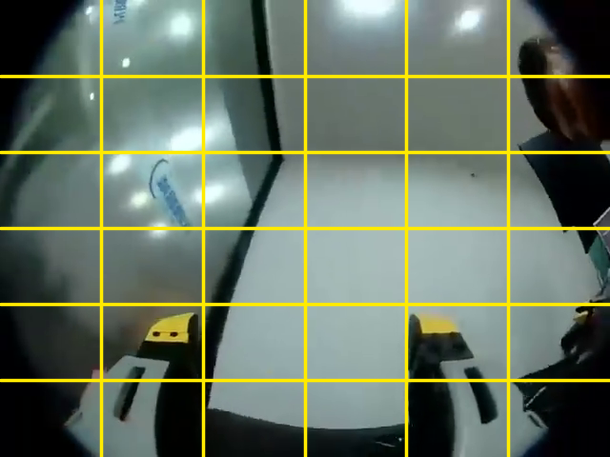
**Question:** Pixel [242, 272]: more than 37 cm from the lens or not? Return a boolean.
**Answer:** true

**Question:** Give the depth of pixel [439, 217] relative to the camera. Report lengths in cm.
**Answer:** ~94.7 cm

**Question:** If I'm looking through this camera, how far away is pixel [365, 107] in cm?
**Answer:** ~110.9 cm

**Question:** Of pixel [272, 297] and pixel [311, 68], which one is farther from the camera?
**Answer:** pixel [311, 68]

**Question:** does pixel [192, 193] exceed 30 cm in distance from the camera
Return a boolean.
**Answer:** true

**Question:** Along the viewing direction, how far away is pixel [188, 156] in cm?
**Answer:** ~51.8 cm

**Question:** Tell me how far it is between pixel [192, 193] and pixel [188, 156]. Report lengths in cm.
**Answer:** ~12.2 cm

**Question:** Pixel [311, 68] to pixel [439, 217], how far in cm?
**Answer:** ~116.2 cm

